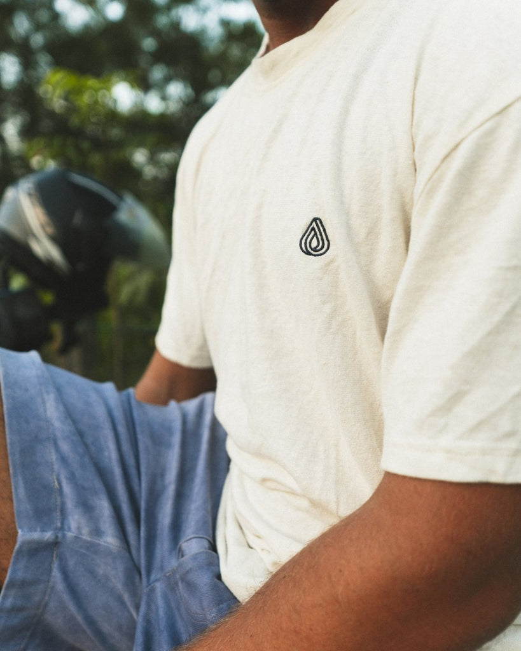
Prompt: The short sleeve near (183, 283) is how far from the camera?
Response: 102.3 cm.

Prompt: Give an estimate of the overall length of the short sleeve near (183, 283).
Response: 22.0 cm.

